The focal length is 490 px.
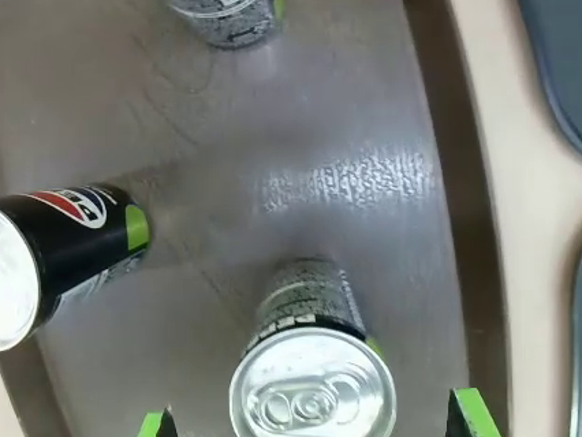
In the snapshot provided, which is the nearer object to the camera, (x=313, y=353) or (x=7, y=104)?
(x=313, y=353)

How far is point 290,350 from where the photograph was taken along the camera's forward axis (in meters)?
0.14

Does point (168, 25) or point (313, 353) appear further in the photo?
point (168, 25)

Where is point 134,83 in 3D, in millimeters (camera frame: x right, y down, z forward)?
(-83, -74, 249)

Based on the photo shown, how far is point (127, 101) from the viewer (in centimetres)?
25.1

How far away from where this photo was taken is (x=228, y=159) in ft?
0.83

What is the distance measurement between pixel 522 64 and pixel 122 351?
0.28 metres

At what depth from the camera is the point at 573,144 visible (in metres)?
0.24

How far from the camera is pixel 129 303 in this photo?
26.3cm

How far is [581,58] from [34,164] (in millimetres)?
317

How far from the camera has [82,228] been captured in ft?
0.60

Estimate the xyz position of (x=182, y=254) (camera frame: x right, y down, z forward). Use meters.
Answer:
(-0.058, 0.019, 0.259)

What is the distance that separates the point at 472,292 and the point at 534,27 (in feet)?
0.50

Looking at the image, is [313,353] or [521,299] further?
[521,299]

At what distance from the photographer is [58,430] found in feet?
0.88

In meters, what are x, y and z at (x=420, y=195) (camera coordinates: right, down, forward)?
(0.067, -0.013, 0.252)

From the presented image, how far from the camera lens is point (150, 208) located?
0.26m

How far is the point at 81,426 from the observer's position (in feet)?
0.90

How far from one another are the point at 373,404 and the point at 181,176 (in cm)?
16.2

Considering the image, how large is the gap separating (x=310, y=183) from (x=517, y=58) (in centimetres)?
13.5
